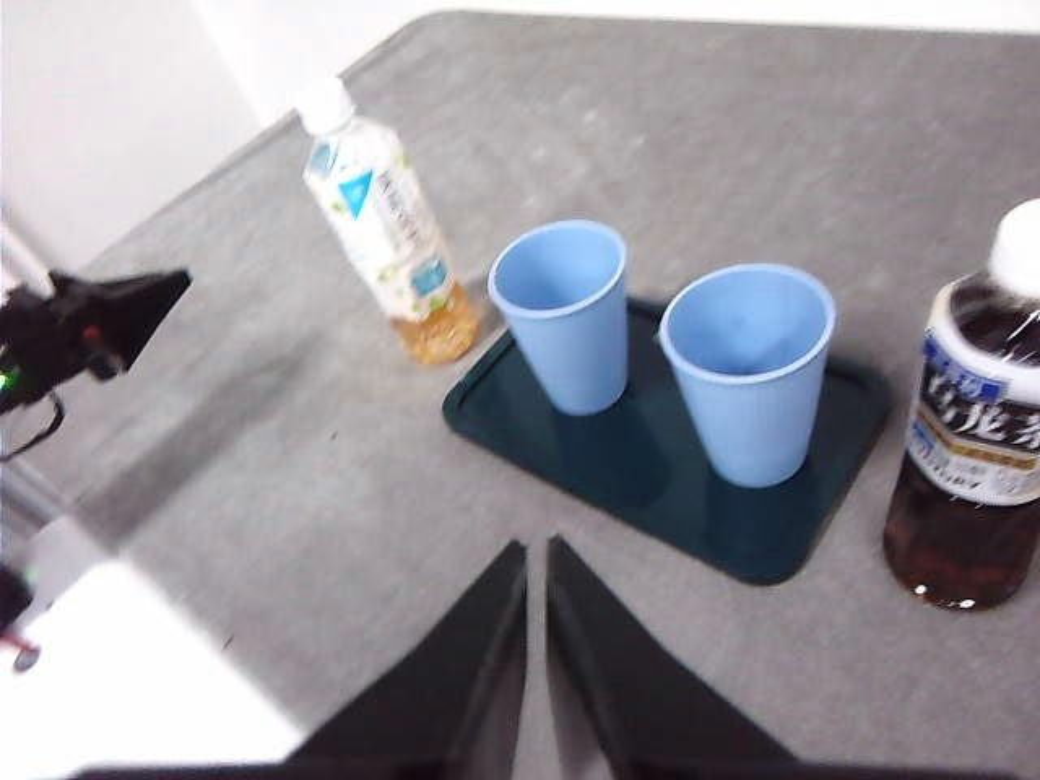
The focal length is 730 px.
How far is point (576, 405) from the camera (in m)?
0.483
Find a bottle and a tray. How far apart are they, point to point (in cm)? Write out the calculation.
Bottle: pixel (363, 182), depth ≈ 46.0 cm
Tray: pixel (629, 459), depth ≈ 46.0 cm
Difference across the image ≈ 24.1 cm
Depth difference = 46.0 - 46.0 = 0.0 cm
Total distance = sqrt(difference across the image^2 + depth difference^2) = sqrt(24.1^2 + 0.0^2) = 24.1 cm
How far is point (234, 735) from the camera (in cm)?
41.2
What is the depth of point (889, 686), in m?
0.346
